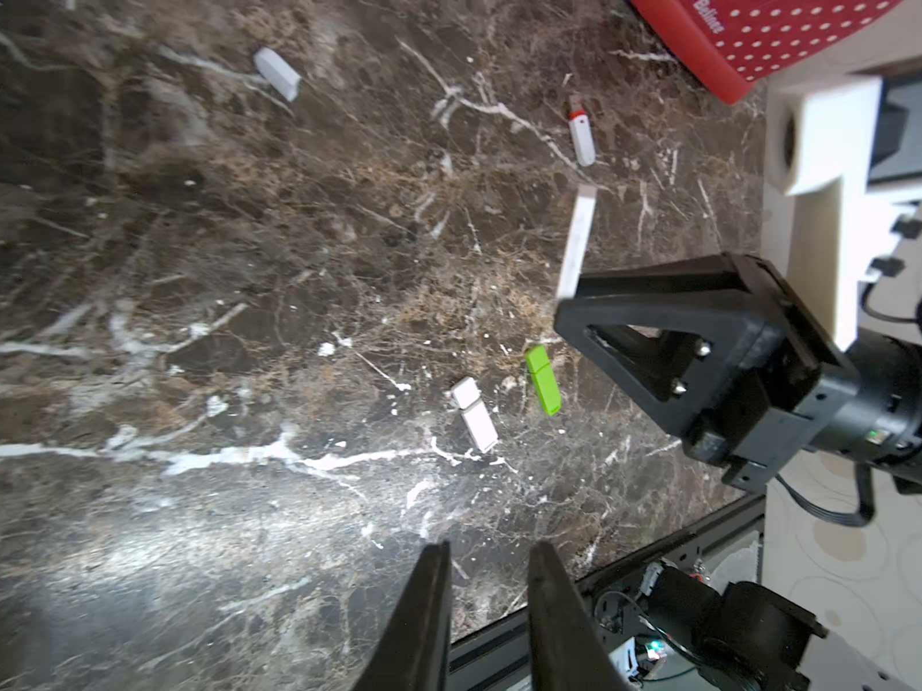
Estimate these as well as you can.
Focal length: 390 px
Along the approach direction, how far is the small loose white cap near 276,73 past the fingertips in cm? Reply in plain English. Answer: Approximately 18.2 centimeters.
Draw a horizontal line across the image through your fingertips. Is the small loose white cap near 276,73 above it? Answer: Yes.
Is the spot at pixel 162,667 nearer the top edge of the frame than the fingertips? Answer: No.
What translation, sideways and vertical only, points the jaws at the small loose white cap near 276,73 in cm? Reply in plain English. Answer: You'd go 11.1 centimeters to the left and 11.6 centimeters up.
